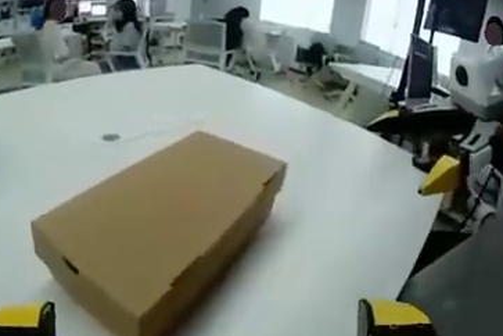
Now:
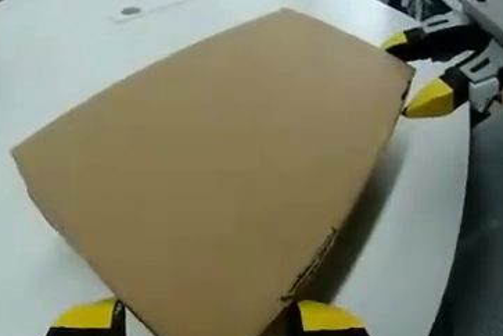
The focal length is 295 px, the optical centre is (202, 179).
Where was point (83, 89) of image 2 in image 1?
[43, 206]
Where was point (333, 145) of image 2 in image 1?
[128, 306]
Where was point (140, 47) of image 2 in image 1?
[99, 178]
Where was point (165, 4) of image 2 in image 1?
[141, 134]
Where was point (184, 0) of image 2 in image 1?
[160, 132]
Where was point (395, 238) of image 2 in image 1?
out of view
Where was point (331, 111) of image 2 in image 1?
[148, 279]
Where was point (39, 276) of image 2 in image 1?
out of view
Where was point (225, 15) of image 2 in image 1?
hidden
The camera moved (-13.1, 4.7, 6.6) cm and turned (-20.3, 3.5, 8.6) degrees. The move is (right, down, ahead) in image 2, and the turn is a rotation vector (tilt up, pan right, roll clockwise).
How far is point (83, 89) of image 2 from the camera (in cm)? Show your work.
In image 1: (43, 206)
Lens distortion: too large to triangulate
Depth by eye ~ 32.3 cm
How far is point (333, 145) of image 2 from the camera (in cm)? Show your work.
In image 1: (128, 306)
Lens distortion: too large to triangulate
Depth by eye ~ 15.1 cm
